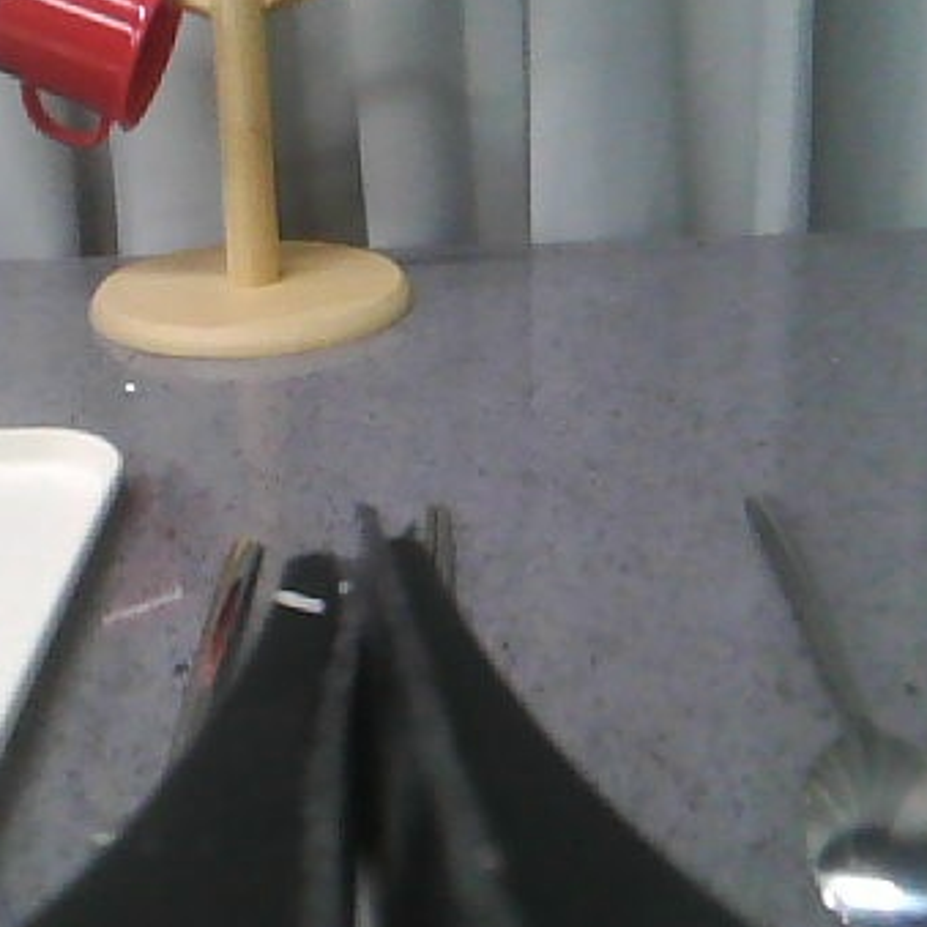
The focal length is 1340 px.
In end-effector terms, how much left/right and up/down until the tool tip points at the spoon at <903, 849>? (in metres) right by 0.108 m, then down by 0.129 m
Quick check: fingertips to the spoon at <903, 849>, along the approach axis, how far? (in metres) ~0.116 m
